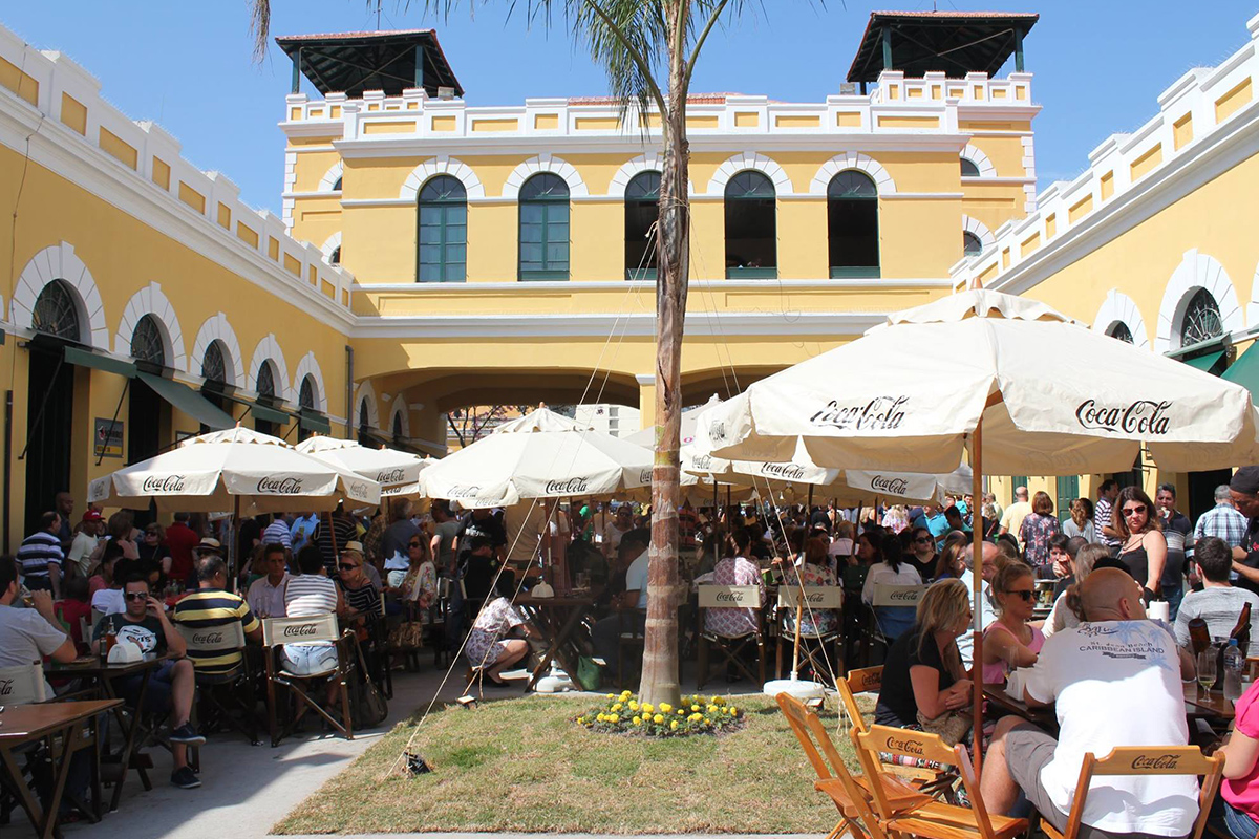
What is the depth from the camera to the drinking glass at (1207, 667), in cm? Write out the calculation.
Edges: (1211, 645), (1207, 689)
True size parallel to the image plane ≈ 22.5 cm
Size in pixels = √((1211 − 1207)² + (689 − 645)²) = 44 px
Focal length ≈ 1030 px
Distance = focal length × true size / size in pixels = 1030 × 22.5 / 44 = 526.7 cm
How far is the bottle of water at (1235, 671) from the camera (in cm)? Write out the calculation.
Edges: (1235, 639), (1232, 703)
True size parallel to the image plane ≈ 30.3 cm
Size in pixels = √((1235 − 1232)² + (703 − 639)²) = 64 px
Distance = focal length × true size / size in pixels = 1030 × 30.3 / 64 = 487.6 cm
